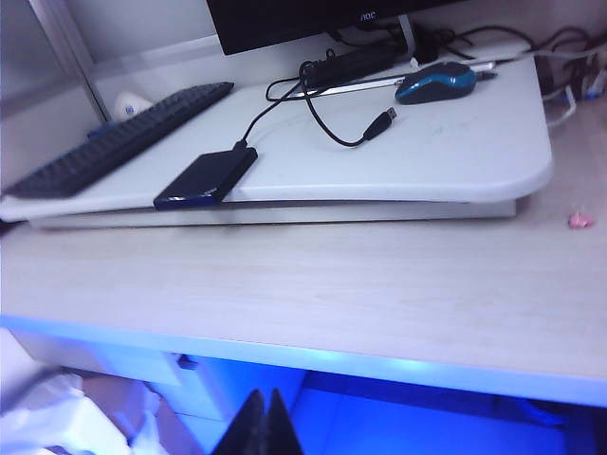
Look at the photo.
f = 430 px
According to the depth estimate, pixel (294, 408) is 1.131 metres from the camera.
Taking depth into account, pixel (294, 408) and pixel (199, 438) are 0.303 metres apart.
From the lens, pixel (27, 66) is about 0.946 metres away.
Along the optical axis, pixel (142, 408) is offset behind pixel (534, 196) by 0.392 metres.
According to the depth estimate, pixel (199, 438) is 0.896 metres from the camera.
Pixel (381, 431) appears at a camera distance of 1.038 metres.
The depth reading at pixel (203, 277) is 0.446 metres.
